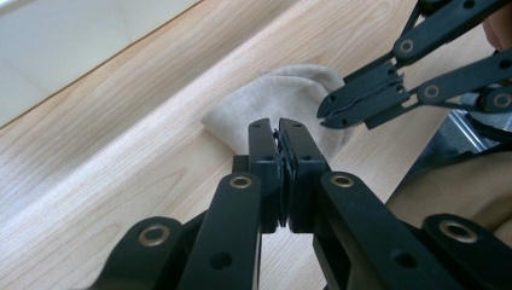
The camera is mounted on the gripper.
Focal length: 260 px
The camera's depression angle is 71°.
